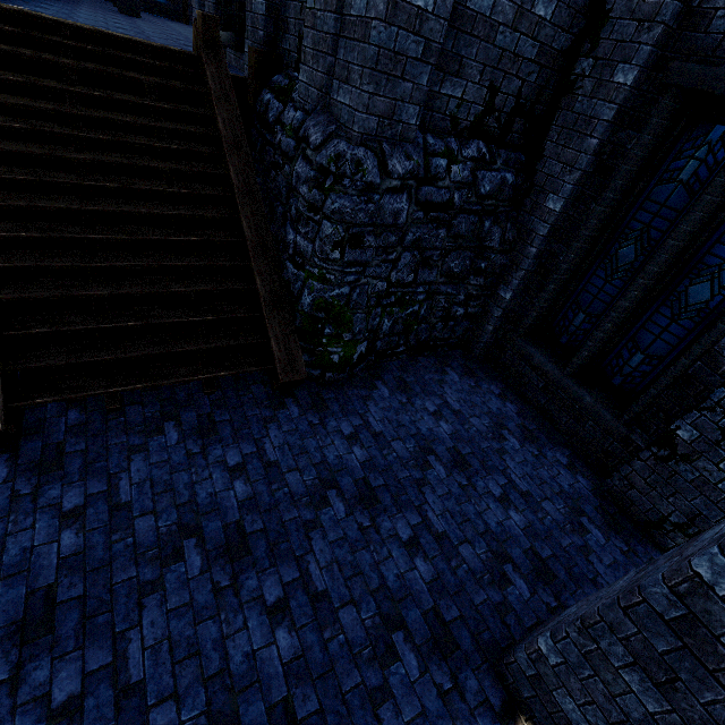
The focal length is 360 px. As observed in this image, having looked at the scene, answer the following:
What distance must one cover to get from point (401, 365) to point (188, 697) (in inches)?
189

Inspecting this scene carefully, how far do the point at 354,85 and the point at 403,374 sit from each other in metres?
3.98

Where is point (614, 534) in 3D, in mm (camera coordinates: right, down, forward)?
(3267, 2225, 4699)

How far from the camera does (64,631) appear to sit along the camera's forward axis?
279 cm

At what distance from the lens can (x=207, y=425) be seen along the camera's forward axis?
449 centimetres

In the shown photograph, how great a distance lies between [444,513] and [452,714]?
69.2 inches

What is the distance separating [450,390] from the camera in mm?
6129

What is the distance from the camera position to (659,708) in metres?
2.11

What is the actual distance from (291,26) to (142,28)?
26.9 ft

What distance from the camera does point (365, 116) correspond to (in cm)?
393

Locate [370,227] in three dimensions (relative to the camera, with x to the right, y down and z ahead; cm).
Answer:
(11, -171, 458)

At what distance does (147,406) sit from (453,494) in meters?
3.97

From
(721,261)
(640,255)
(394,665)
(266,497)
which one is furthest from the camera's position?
(640,255)

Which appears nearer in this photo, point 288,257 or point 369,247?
point 369,247

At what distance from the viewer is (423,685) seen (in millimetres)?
3062

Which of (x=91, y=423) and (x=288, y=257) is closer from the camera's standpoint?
(x=91, y=423)

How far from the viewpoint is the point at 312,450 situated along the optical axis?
4570mm

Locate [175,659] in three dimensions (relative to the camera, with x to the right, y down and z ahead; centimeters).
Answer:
(-146, 232, 282)

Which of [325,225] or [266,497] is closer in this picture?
[266,497]

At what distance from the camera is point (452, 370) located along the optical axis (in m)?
6.56

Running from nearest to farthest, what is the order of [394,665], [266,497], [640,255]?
1. [394,665]
2. [266,497]
3. [640,255]

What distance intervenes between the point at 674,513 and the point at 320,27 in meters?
7.32

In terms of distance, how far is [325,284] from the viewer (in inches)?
189
